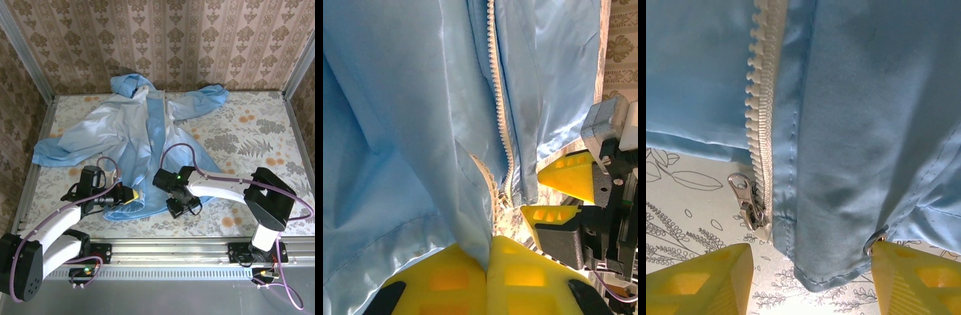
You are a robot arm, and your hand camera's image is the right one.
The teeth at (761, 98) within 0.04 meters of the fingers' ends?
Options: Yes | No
No
